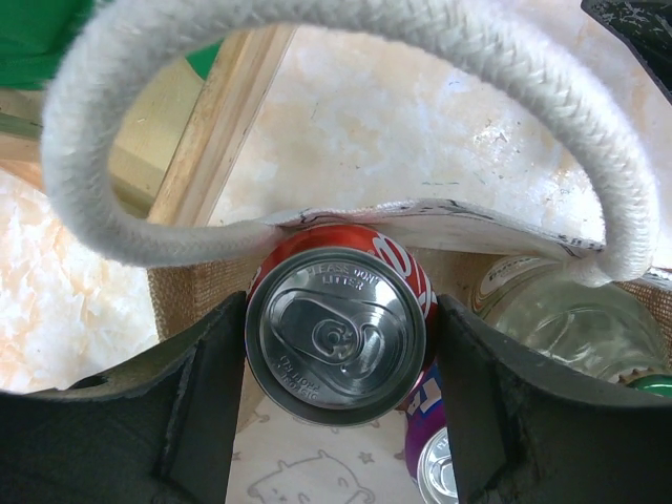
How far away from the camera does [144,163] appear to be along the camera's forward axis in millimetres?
303

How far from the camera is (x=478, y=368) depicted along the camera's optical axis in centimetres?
9.5

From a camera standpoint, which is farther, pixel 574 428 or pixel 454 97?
pixel 454 97

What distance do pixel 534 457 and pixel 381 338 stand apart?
56 millimetres

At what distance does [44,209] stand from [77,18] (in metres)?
0.146

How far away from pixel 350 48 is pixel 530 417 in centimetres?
26.8

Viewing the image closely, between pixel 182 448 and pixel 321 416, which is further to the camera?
pixel 321 416

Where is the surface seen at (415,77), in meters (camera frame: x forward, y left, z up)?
(0.273, -0.049, 0.117)

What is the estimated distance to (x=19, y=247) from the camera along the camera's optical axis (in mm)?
332

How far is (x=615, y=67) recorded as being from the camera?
0.254 meters

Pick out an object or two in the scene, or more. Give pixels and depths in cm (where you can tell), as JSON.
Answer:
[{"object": "red beverage can", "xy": [341, 320], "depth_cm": 11.8}, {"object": "purple can", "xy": [440, 462], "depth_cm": 17.7}, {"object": "white rope handle", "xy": [127, 225]}, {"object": "clear glass bottle", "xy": [562, 316]}]

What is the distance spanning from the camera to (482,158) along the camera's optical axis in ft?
0.889

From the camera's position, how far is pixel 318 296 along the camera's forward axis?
0.119 metres

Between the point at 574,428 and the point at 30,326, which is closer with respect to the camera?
the point at 574,428

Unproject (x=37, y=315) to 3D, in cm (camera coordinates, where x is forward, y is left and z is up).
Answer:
(33.6, 25.2, -5.2)

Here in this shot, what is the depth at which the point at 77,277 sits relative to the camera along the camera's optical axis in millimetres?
326

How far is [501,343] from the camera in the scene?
97 millimetres
